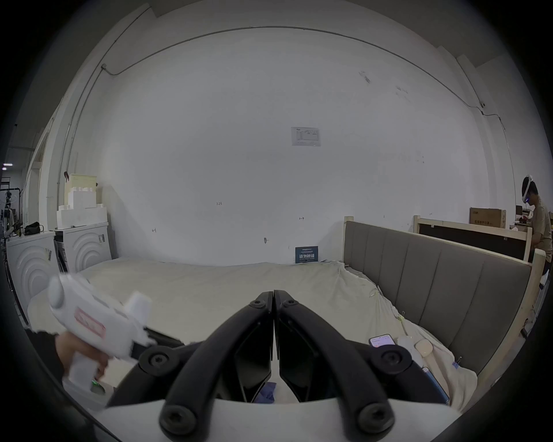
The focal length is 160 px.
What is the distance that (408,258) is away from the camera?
466 mm

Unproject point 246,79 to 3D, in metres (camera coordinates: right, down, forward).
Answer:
(-0.263, -1.252, 1.069)

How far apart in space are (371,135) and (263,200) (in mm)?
1104

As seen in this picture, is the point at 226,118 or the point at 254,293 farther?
the point at 226,118

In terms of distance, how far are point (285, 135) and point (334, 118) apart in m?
0.452

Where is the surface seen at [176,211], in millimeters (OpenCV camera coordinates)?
(-810, -82, 1157)

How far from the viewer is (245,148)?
1.135 meters

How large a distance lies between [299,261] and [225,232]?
607mm

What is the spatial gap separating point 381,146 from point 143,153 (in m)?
2.154

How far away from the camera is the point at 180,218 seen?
116.2cm

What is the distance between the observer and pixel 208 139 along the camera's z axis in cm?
111.7

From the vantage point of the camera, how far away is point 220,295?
2.294 feet

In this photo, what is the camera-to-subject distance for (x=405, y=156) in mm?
1162

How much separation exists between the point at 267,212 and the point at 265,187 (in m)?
0.180

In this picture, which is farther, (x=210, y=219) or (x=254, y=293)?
(x=210, y=219)

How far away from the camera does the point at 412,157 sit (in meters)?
1.162

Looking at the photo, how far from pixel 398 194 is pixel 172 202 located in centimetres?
194.2

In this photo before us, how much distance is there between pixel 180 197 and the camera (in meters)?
1.150

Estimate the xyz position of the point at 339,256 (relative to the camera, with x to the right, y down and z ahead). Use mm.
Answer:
(500, 282, 1226)

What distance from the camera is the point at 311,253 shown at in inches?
47.90

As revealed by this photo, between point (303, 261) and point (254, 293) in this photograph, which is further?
point (303, 261)
